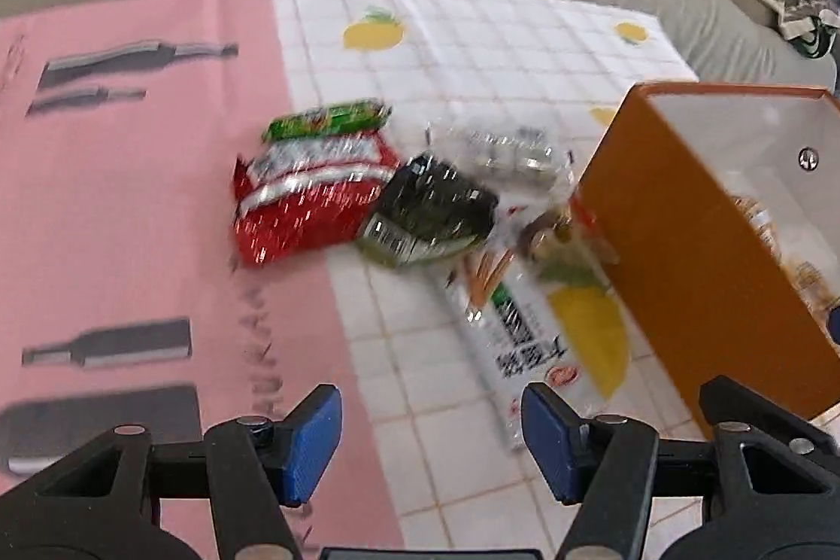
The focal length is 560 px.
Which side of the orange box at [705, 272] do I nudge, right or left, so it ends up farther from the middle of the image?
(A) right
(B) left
B
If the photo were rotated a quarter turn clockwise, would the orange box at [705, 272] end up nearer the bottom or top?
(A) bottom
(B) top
A
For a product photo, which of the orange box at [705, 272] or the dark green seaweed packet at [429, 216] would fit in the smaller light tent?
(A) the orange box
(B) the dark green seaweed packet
B
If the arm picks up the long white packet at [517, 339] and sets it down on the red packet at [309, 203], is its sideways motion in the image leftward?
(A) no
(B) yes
B
